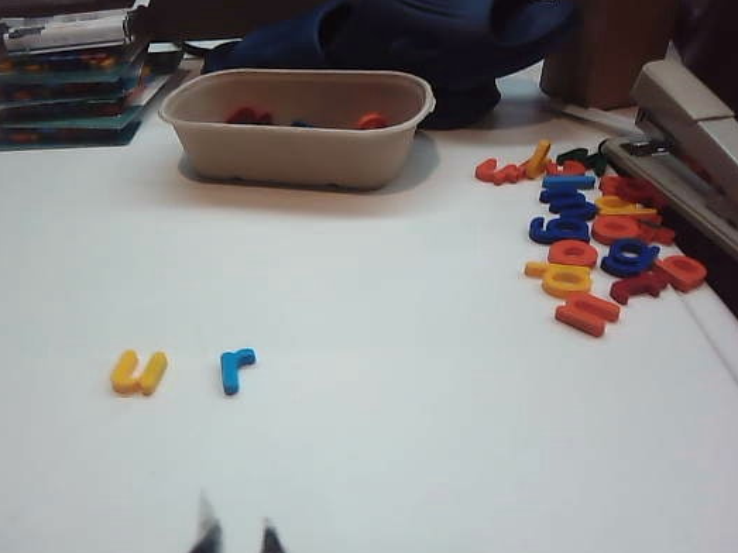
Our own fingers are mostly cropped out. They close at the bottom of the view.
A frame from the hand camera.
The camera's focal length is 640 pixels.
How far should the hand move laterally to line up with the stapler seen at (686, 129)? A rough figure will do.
Right 9 inches.

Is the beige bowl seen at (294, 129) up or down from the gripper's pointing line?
Down.

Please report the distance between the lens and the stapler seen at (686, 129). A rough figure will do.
15 inches.

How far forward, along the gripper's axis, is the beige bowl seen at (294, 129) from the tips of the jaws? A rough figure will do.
13 inches.

